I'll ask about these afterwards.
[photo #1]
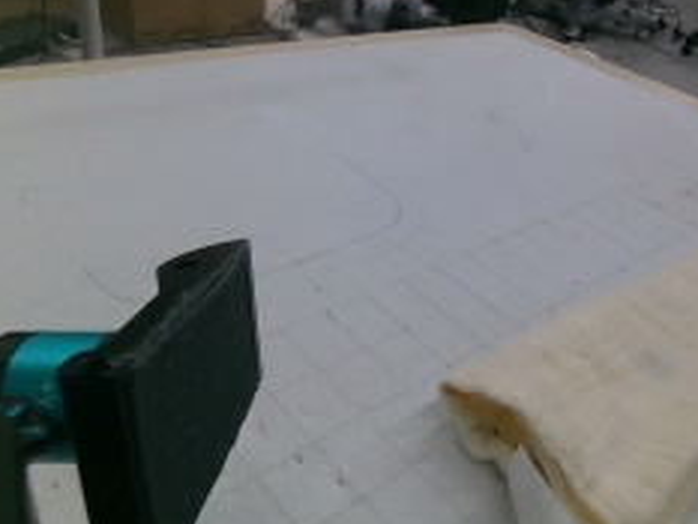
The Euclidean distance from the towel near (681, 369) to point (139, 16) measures 2350 millimeters.
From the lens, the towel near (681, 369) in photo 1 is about 218 millimeters away.
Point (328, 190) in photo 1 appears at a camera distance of 330 millimeters.
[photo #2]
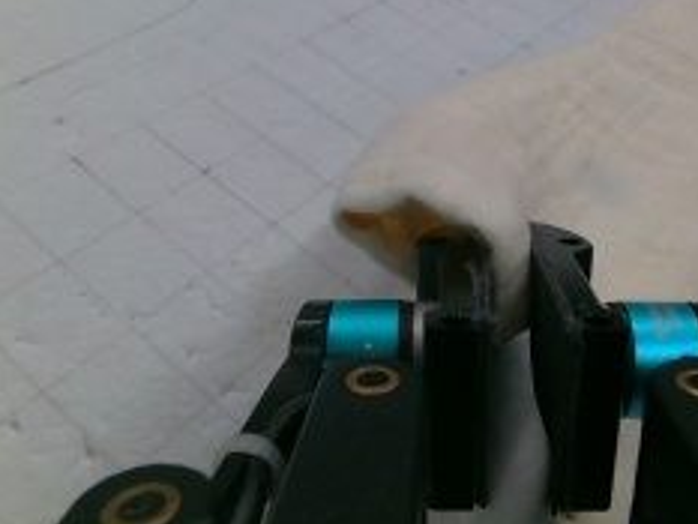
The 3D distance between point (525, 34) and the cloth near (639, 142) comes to 69 millimeters.
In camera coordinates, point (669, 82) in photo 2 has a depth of 196 millimeters.
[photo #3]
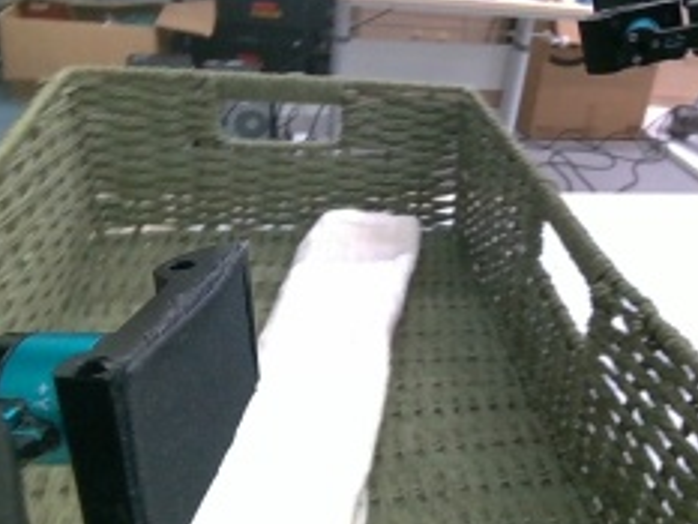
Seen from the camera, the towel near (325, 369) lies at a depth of 335 millimeters.
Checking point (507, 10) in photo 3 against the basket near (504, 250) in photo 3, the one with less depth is the basket near (504, 250) in photo 3.
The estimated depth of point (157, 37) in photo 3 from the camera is 2445 millimeters.
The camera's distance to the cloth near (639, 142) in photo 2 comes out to 177 millimeters.
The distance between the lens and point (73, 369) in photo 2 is 133 millimeters.
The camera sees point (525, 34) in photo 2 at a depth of 224 millimeters.
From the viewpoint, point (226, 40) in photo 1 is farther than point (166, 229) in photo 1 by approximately 2174 millimeters.
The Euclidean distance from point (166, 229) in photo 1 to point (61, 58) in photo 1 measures 2016 millimeters.
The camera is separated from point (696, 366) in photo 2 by 70 millimeters.
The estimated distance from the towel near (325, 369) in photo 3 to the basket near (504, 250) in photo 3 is 129 millimeters.
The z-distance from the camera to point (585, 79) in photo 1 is 535 millimeters.
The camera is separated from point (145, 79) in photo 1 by 422 millimeters.
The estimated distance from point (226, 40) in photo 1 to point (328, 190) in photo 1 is 2315 millimeters.
